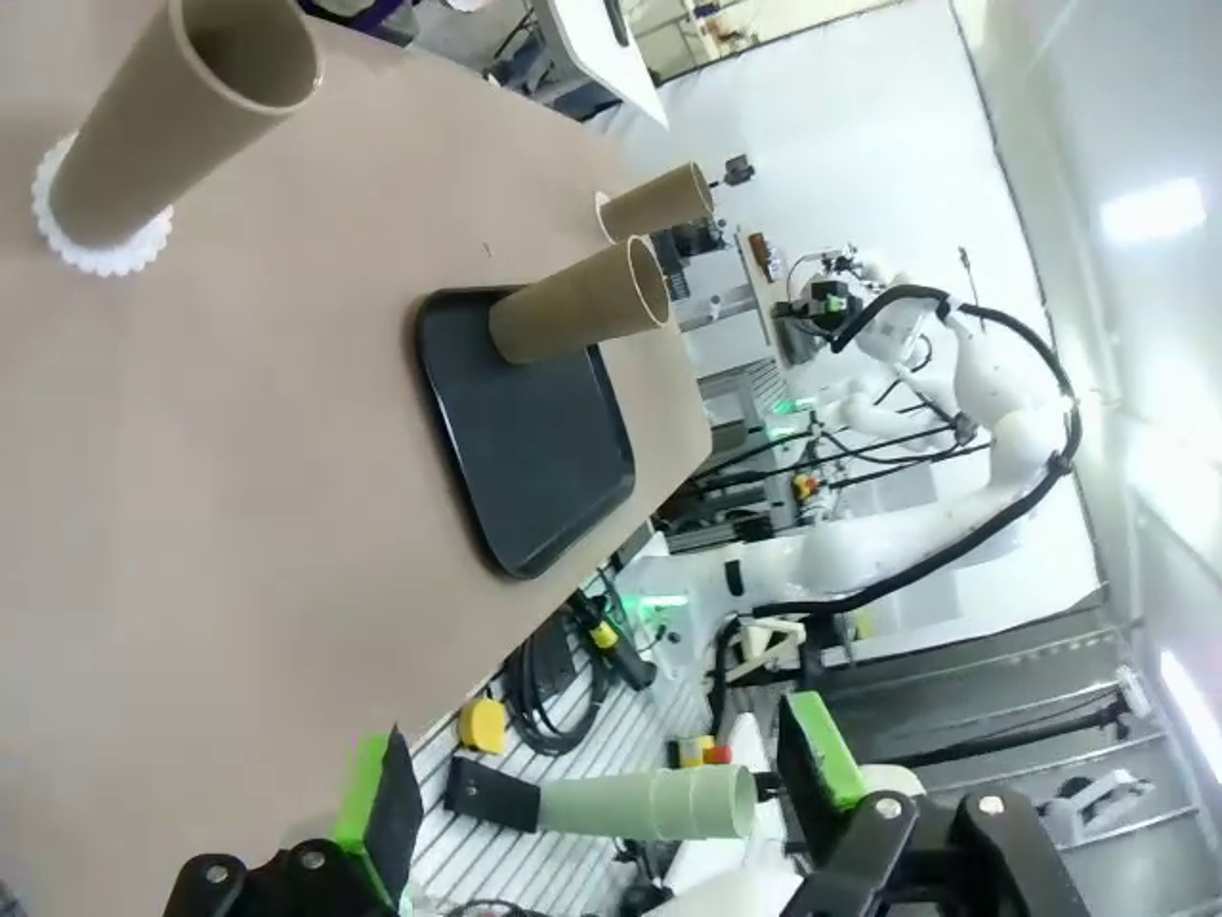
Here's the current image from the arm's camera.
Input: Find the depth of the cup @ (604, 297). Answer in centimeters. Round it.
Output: Approximately 58cm
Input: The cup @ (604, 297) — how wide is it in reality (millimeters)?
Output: Approximately 71mm
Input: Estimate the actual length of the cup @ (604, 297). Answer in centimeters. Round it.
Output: Approximately 17cm
